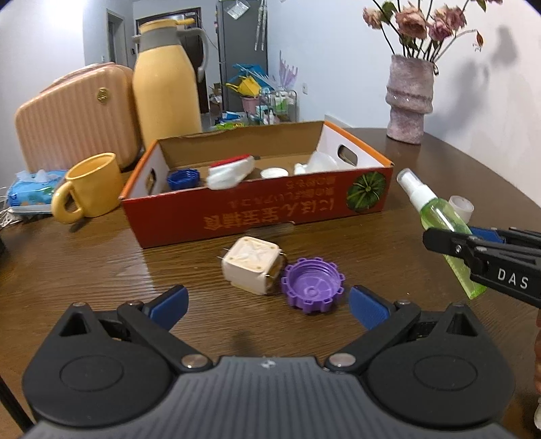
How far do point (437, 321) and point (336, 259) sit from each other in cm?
18.0

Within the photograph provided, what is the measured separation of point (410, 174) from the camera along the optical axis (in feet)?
0.659

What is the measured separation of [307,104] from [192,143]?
5.099ft

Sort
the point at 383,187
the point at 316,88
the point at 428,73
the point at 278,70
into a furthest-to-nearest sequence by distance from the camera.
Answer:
the point at 278,70 → the point at 316,88 → the point at 428,73 → the point at 383,187

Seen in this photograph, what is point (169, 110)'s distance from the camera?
0.432m

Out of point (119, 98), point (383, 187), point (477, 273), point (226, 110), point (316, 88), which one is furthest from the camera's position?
point (226, 110)

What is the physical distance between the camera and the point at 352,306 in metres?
0.131

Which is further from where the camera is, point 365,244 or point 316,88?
point 316,88

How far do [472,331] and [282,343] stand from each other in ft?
0.480

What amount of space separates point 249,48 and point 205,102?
178.1 centimetres

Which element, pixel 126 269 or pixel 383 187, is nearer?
pixel 126 269

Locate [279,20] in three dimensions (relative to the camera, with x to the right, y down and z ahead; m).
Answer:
(0.095, -1.951, 1.819)

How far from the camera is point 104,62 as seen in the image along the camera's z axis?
2.074m

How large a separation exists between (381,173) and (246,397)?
29.3 cm

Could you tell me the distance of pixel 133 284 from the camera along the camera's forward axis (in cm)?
23.3

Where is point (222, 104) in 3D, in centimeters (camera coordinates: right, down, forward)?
(-60.3, -154.8, 293.9)

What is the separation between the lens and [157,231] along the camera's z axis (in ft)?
0.867

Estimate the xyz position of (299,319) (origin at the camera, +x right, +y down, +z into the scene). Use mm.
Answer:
(25, 79, 202)

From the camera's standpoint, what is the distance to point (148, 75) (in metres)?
0.381

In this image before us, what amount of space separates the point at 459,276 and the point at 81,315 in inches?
9.11

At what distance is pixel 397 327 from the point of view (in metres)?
0.074

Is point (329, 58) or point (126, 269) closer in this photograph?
point (126, 269)

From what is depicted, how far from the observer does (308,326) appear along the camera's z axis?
19.6 cm
